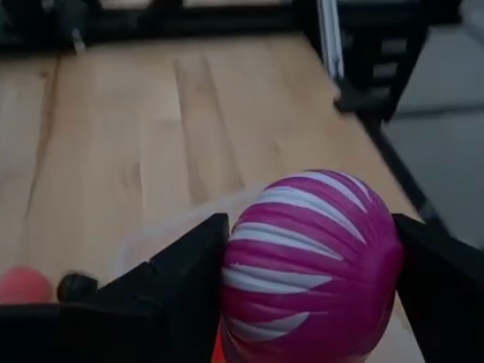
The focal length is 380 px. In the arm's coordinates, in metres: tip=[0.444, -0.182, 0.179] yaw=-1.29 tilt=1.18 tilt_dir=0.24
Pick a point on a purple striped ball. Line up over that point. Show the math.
Purple striped ball: pixel (310, 271)
Where the gripper would land: (310, 236)
Gap right in the image ≈ -0.004 m
Gap up in the image ≈ -0.023 m
Image right, in the arm's axes = (cos(yaw), sin(yaw)) = (cos(-1.29), sin(-1.29)) = (0.277, -0.961)
Image up, in the arm's axes = (-sin(yaw), cos(yaw)) = (0.961, 0.277)
Move = gap right * image right + gap up * image up = -0.004 * (0.277, -0.961) + (-0.023) * (0.961, 0.277) = (-0.023, -0.003) m
New position = tip + move = (0.444, -0.182) + (-0.023, -0.003) = (0.421, -0.185) m
Distance to move = sqrt((-0.023)^2 + (-0.003)^2) = 0.023 m
Lined up before moving (within 0.02 m)? 0.023 >= 0.02, so no
